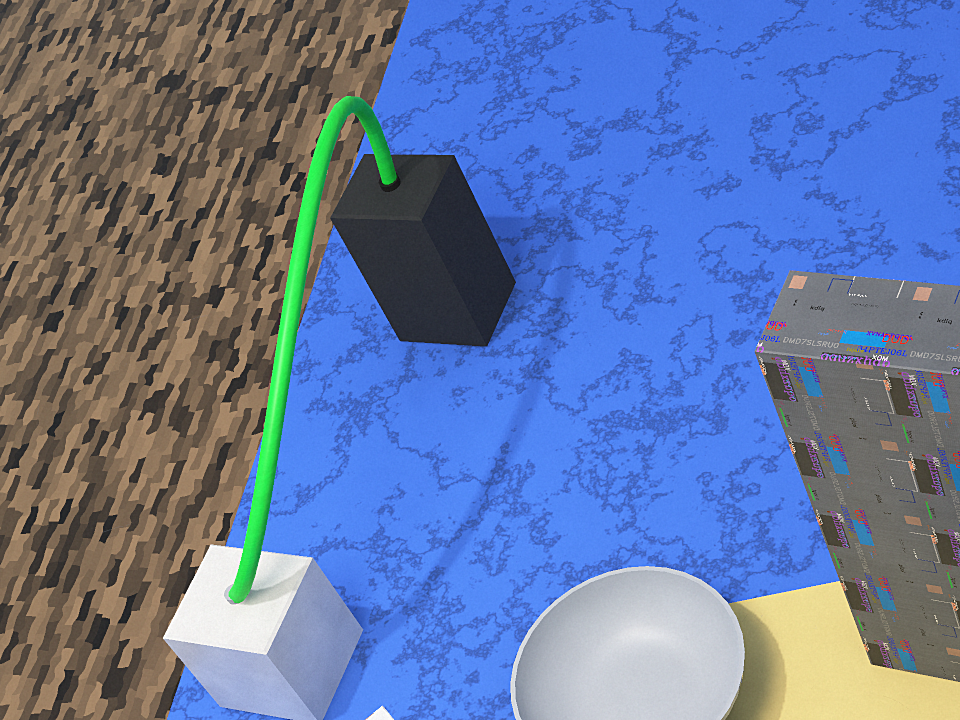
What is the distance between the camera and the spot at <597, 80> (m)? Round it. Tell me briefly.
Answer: Depth: 1.6 metres.
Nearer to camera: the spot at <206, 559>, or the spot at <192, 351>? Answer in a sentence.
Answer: The spot at <206, 559> is nearer.
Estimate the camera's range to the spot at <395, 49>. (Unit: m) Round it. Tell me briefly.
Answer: 1.7 metres.
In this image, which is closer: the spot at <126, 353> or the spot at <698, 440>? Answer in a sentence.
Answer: That's the spot at <698, 440>.
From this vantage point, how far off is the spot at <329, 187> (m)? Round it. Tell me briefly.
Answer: Estimated at 3.0 metres.
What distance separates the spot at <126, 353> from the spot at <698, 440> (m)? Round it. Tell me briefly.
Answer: roughly 1.7 metres
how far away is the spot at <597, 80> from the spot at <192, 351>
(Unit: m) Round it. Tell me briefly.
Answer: Around 1.4 metres, point to point.
